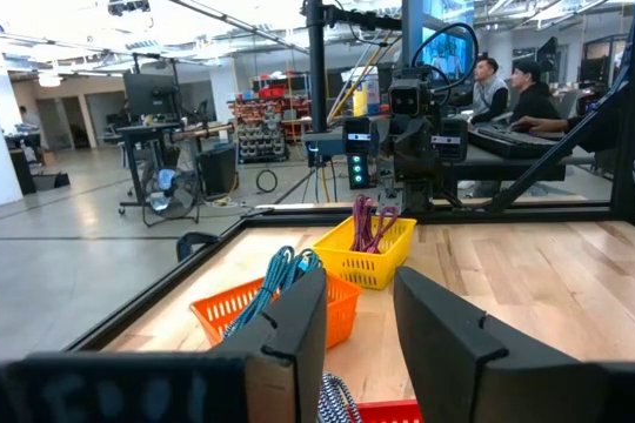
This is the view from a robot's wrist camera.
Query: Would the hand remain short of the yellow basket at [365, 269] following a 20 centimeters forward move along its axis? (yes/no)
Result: yes
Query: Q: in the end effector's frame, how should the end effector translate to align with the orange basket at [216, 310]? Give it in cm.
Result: left 13.4 centimeters; down 19.1 centimeters
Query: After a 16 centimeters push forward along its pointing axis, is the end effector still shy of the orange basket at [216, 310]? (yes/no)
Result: yes
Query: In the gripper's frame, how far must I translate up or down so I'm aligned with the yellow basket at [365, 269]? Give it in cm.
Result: down 19.4 centimeters
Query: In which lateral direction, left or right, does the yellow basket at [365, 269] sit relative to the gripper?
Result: right
